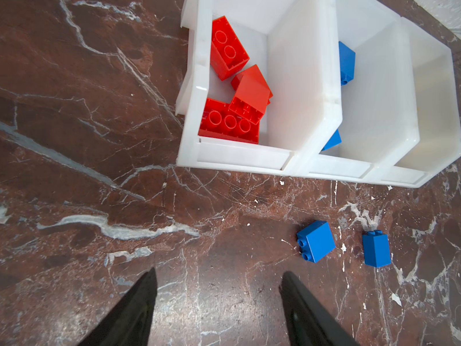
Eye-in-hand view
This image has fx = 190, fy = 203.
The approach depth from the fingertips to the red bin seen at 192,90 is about 6.9 cm.
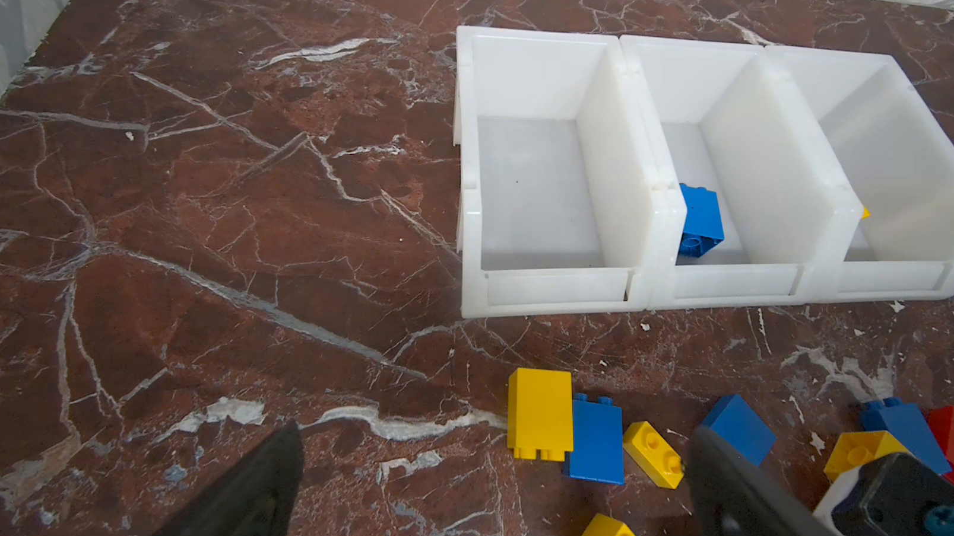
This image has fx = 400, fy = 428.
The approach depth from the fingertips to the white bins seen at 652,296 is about 14.5 cm.
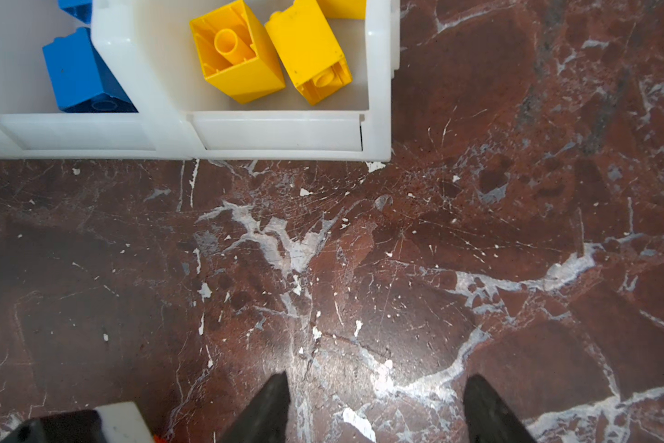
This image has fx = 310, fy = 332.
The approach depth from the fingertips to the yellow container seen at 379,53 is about 8.0 cm.
